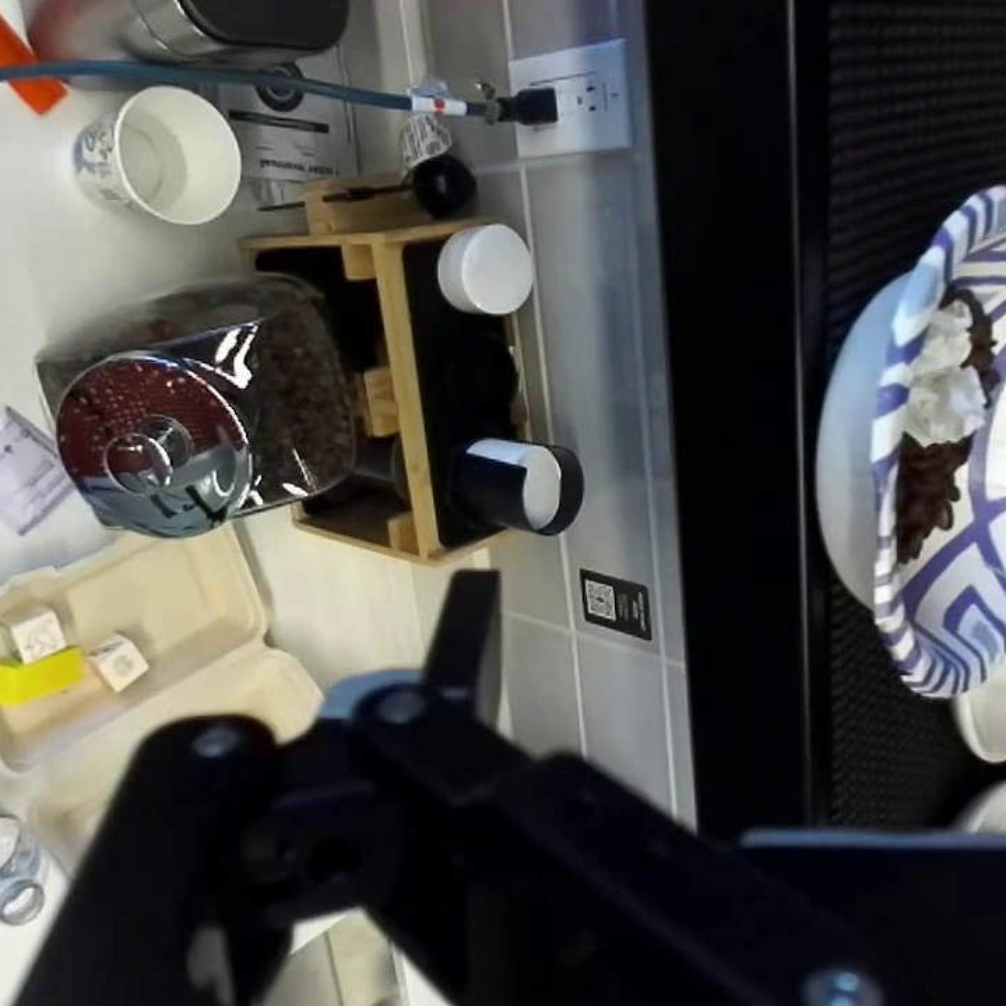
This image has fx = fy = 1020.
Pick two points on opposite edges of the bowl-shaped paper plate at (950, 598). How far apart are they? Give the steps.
Actual size ≈ 13.8 cm
Edges: (907, 684), (989, 189)
Size in the image = sqrt((989 - 907)^2 + (684 - 189)^2) = 502 px
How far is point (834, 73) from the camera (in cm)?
27.1
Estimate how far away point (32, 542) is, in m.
0.765
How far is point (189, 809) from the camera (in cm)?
9.6
